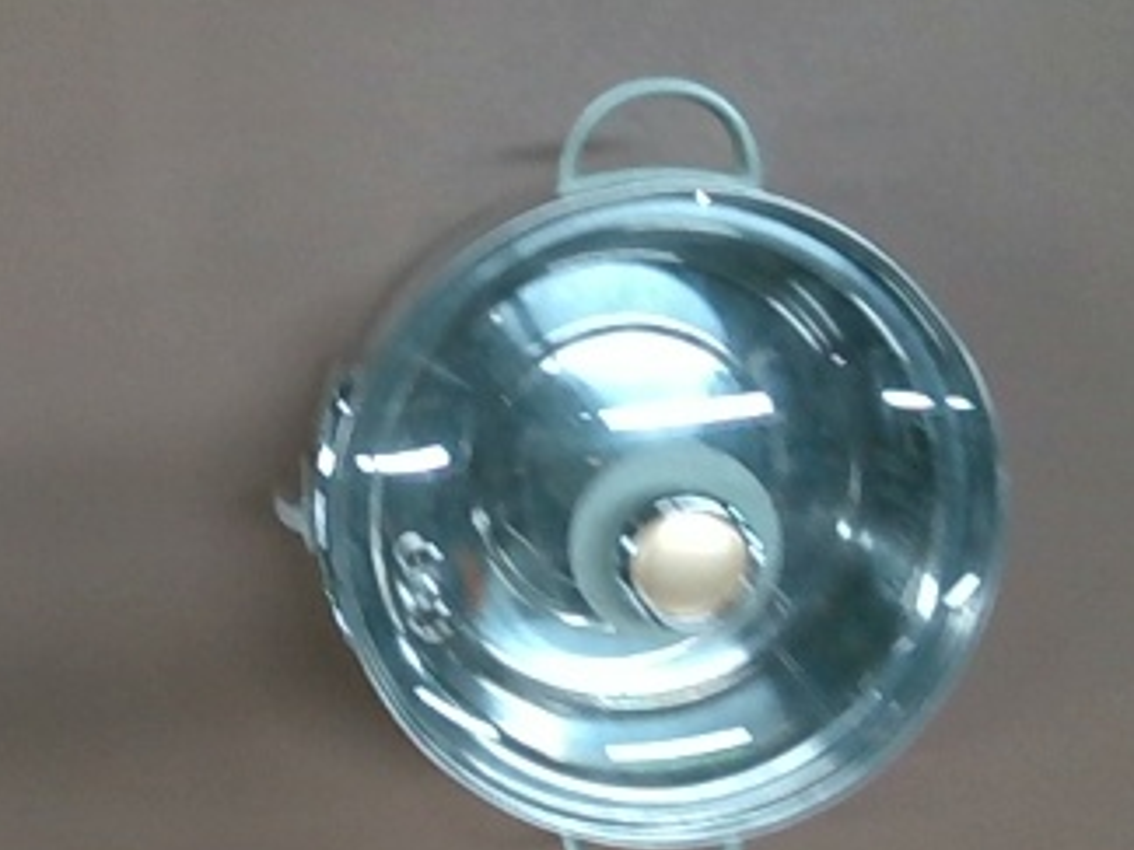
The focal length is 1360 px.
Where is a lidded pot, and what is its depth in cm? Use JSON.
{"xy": [659, 550], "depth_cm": 43.1}
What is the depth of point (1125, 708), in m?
0.63
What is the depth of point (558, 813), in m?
0.50
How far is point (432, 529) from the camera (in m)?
0.53
